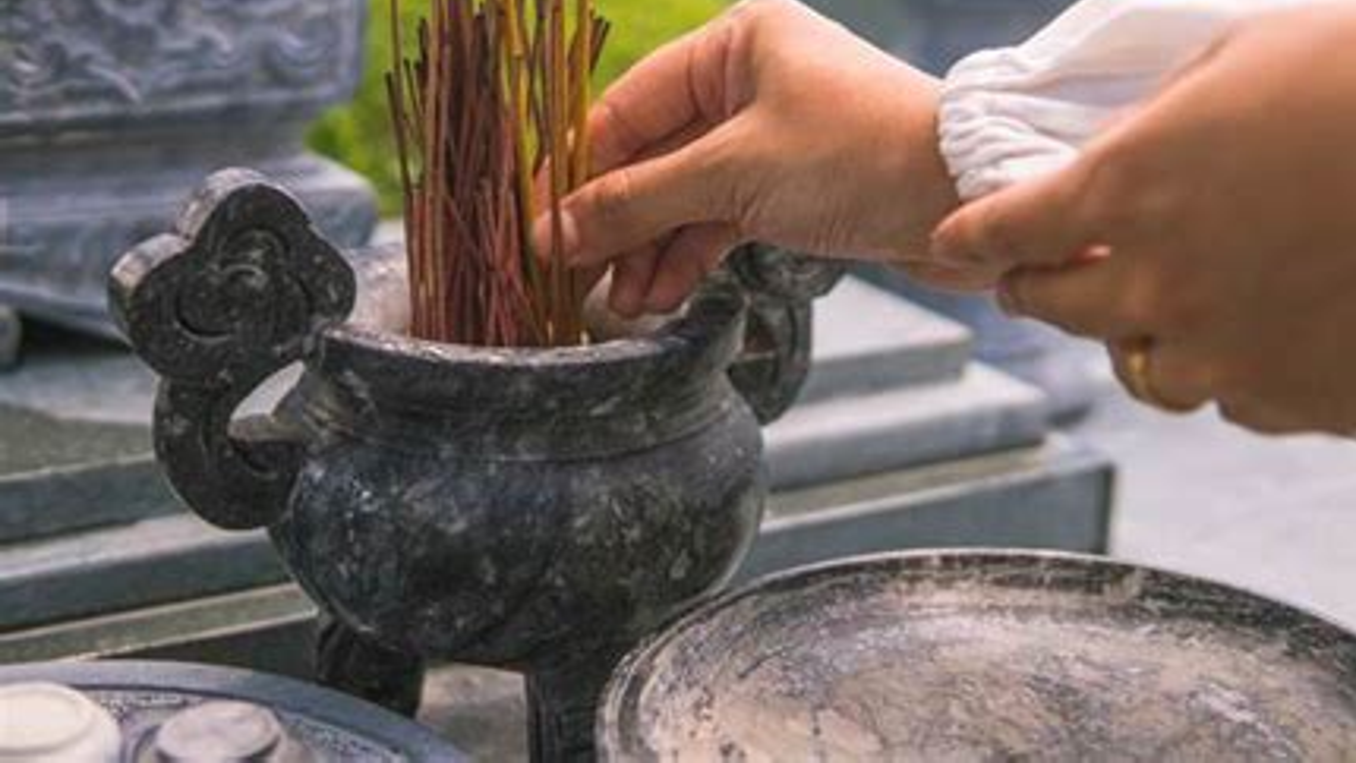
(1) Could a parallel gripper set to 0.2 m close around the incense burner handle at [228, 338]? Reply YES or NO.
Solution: YES
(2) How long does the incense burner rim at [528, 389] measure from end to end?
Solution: 0.2 m
